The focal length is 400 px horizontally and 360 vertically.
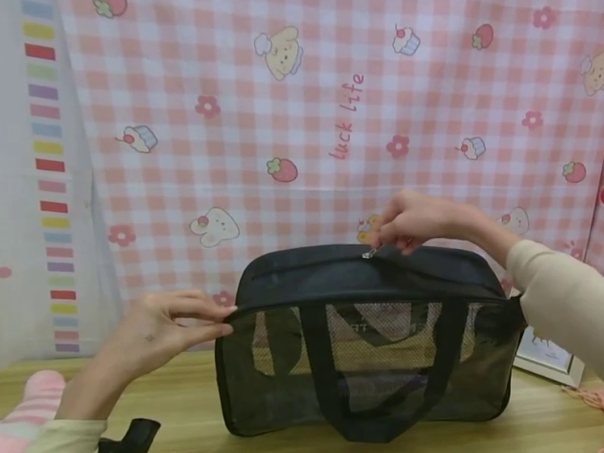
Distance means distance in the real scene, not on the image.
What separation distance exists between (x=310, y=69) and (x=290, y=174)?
0.567ft

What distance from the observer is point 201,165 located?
0.652m

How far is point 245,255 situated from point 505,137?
0.487 metres

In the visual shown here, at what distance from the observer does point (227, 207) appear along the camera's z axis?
0.676 metres

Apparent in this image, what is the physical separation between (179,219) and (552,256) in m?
0.551

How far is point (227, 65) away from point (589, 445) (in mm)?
763

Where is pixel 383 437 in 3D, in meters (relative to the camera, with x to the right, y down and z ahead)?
(0.099, 0.288, 0.476)

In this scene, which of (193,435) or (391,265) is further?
(193,435)

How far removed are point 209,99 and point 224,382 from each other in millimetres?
421

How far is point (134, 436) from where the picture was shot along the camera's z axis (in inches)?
16.14

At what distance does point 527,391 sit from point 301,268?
1.460 ft

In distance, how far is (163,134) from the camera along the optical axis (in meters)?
0.639

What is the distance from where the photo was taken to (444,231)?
14.61 inches

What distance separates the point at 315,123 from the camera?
2.071ft

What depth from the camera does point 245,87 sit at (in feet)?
2.015

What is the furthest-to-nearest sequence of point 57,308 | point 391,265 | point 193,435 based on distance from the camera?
point 57,308 → point 193,435 → point 391,265

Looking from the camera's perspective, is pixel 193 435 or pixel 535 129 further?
pixel 535 129

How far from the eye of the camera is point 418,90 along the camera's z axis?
60.2 centimetres

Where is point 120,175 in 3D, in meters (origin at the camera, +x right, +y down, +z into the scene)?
(-0.255, -0.081, 0.659)

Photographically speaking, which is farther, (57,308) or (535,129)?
(57,308)

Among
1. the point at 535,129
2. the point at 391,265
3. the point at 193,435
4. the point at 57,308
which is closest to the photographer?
the point at 391,265

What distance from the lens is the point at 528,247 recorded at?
0.304 metres

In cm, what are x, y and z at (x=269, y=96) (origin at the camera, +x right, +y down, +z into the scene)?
(-4.3, -20.9, 62.0)
